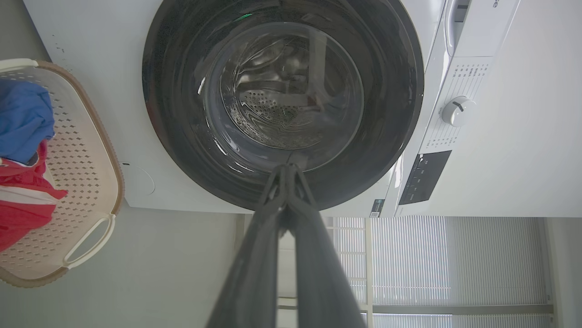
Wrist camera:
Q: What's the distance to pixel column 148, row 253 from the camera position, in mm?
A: 758 mm
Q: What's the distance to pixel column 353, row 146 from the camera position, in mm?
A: 459 mm
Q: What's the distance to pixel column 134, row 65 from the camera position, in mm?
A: 405 mm
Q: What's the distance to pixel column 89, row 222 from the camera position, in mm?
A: 410 mm
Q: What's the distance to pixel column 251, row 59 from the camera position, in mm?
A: 430 mm
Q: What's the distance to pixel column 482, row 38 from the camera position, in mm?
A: 368 mm
